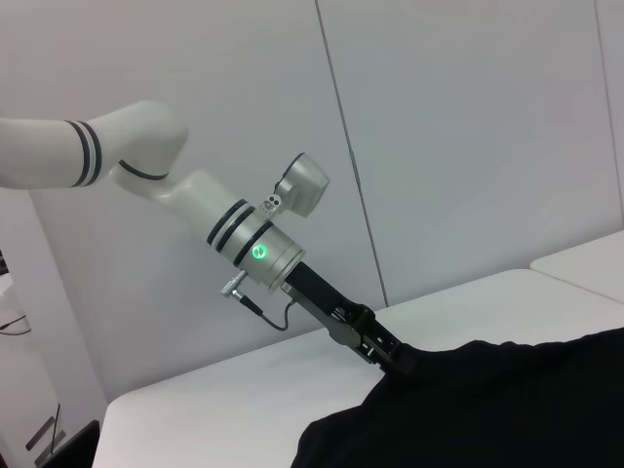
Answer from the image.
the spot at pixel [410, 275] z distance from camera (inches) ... 33
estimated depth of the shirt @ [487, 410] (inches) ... 20
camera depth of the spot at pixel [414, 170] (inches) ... 32
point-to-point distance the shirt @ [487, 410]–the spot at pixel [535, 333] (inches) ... 6
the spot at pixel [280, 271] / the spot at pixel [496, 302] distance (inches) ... 12
